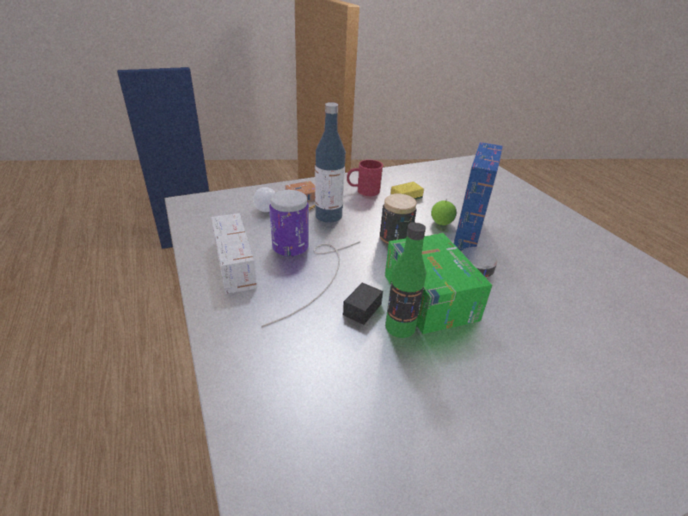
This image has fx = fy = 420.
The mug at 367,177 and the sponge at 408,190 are 12.8 cm apart.
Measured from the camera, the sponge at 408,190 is 125.2 cm away.
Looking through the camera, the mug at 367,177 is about 124.5 cm away.
